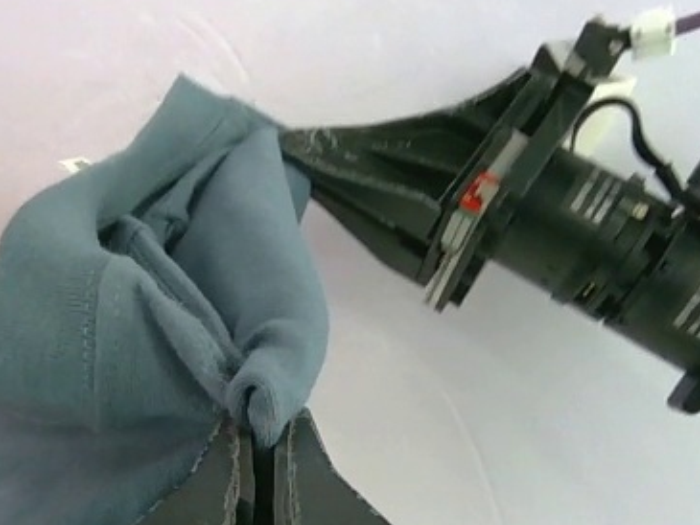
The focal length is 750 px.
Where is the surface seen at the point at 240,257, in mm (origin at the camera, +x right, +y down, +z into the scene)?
(-27, -1, 185)

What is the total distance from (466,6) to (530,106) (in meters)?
0.12

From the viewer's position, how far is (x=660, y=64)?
16.51 inches

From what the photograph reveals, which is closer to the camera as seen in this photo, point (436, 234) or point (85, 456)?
point (85, 456)

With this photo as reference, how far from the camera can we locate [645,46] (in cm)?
36.6

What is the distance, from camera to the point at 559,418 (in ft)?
1.43

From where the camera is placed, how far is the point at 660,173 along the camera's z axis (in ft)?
1.11

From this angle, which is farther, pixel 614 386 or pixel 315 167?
pixel 614 386

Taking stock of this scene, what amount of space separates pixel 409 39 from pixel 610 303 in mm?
193

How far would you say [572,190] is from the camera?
0.31 meters

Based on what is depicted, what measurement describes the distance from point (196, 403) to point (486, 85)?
313 millimetres

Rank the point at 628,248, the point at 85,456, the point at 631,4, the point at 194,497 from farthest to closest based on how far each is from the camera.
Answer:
1. the point at 631,4
2. the point at 628,248
3. the point at 85,456
4. the point at 194,497

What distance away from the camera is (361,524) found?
87 mm

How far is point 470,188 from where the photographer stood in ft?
0.97

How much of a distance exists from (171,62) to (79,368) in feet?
1.03

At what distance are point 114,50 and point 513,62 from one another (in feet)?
0.75

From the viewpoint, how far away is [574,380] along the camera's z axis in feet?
1.42

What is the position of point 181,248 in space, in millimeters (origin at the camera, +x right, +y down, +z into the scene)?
(-45, -4, 198)

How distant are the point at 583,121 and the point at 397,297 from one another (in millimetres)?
149

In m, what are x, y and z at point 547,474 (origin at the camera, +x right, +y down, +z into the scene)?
(0.114, 0.123, 0.438)

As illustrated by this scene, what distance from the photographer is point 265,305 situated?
0.17 m

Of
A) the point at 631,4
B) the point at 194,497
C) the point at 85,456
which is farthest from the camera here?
the point at 631,4

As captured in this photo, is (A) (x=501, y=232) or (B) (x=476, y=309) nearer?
(A) (x=501, y=232)
